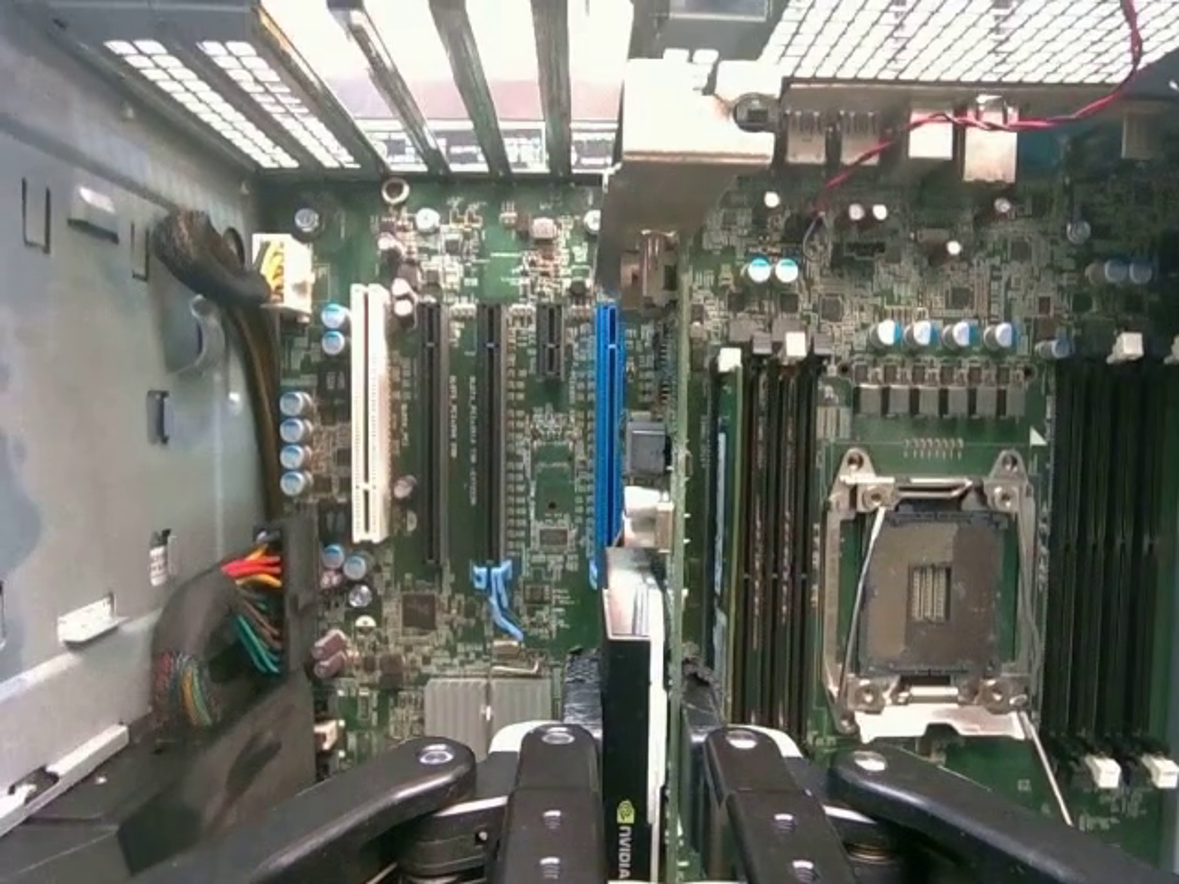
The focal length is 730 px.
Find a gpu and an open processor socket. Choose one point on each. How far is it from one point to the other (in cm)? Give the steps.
Gpu: at (630, 708), depth ≈ 11.9 cm
Open processor socket: at (925, 597), depth ≈ 25.8 cm
Difference across the image ≈ 11.4 cm
Depth difference = 25.8 − 11.9 = 13.9 cm
Distance = √(difference across the image² + depth difference²) = √(11.4² + 13.9²) = 18.0 cm
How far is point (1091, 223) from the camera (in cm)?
25.3
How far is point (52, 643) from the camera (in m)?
0.156
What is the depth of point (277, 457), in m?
0.250
